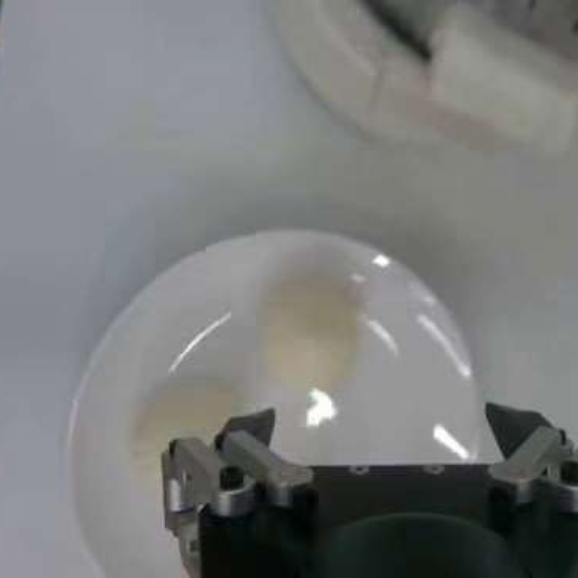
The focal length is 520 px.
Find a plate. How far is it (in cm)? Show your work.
Position in the image: (107, 409)
Edge pixels: (72, 456), (450, 316)
Apparent span = √((450 − 72)² + (456 − 316)²) = 403 px
Physical span ≈ 29.6 cm
Distance = focal length × physical span ÷ apparent span = 520 × 29.6 ÷ 403 = 38.2 cm
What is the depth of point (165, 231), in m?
0.378
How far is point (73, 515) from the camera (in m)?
0.363
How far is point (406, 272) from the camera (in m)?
0.417
